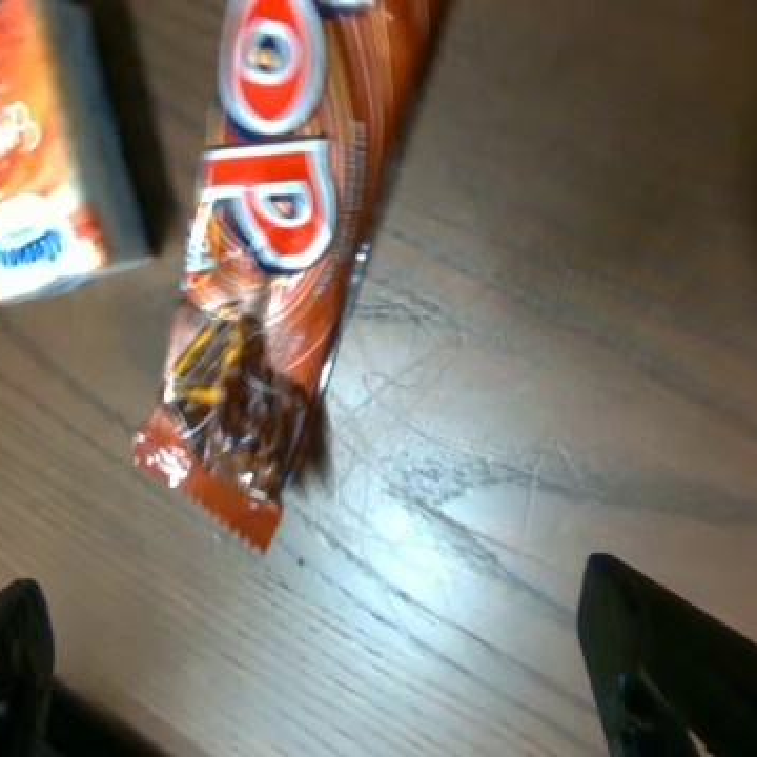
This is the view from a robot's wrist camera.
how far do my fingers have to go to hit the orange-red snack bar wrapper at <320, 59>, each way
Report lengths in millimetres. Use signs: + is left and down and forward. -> (-4, -72, 96)
